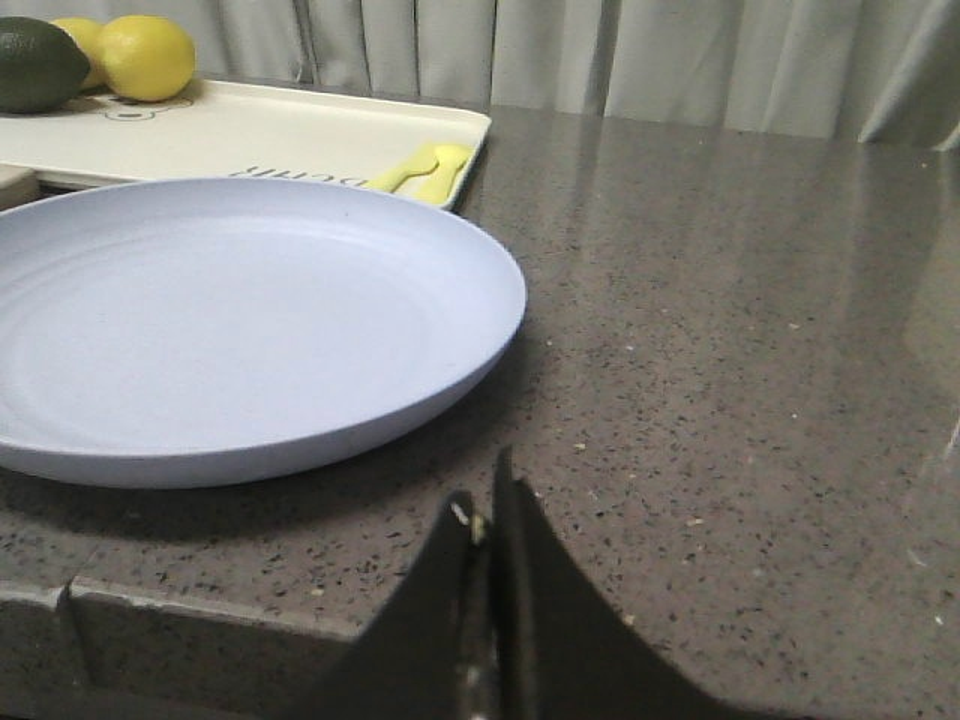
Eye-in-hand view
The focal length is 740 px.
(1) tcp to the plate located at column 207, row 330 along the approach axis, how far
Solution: Approximately 17.9 centimetres.
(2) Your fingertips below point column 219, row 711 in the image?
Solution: No.
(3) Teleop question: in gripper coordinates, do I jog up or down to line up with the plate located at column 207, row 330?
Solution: Down.
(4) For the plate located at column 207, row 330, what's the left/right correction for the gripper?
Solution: 11.1 centimetres left.
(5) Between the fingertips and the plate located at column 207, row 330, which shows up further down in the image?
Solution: The fingertips.
